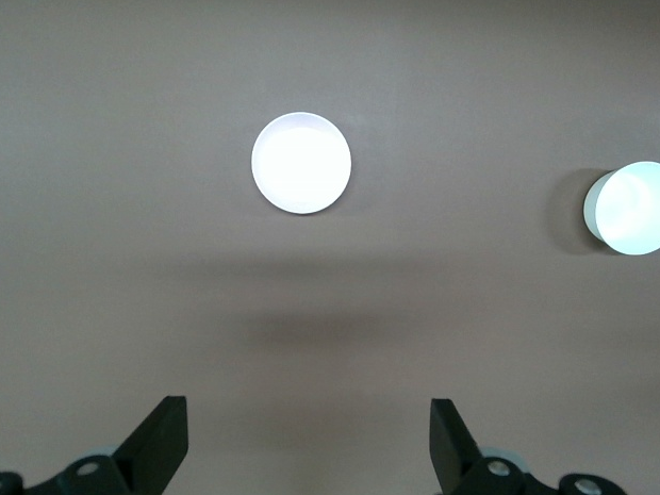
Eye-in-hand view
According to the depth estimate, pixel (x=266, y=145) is 526 mm from the camera.
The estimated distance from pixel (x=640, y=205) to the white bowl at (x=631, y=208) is 11 mm.
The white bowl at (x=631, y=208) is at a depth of 541 mm.
